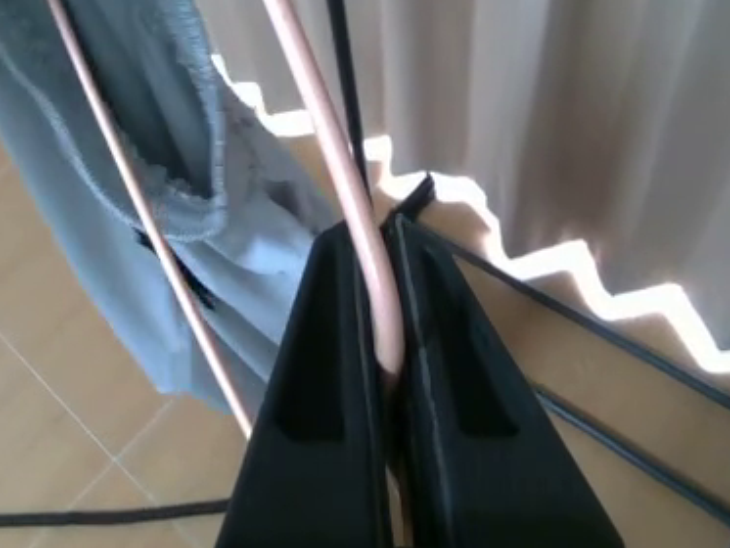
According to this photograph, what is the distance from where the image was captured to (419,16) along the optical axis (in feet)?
2.905

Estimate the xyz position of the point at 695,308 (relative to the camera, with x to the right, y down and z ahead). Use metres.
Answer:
(0.518, 0.053, 1.022)

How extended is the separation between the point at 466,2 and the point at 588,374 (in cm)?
57.6

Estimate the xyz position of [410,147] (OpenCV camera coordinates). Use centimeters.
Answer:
(8.0, -22.8, 114.8)

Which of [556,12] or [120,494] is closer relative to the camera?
[556,12]

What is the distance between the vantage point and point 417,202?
3.900ft

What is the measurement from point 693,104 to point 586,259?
1.281ft

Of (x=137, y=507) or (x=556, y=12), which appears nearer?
(x=556, y=12)

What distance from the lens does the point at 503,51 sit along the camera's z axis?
0.835m

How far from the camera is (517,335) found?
1047 millimetres

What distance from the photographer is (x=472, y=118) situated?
0.991 metres

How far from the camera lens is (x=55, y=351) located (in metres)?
1.180

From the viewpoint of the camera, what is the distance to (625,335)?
102.0 centimetres

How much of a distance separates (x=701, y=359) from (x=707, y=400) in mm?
64

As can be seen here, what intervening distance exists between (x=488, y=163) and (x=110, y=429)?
789mm

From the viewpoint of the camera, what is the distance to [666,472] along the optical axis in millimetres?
915

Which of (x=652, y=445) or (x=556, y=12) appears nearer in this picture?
(x=556, y=12)

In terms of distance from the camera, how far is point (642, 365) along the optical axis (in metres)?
0.996

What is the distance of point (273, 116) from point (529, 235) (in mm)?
603

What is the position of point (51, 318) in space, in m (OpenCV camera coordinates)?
(-0.619, 0.087, 1.216)

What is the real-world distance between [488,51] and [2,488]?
105.7 cm
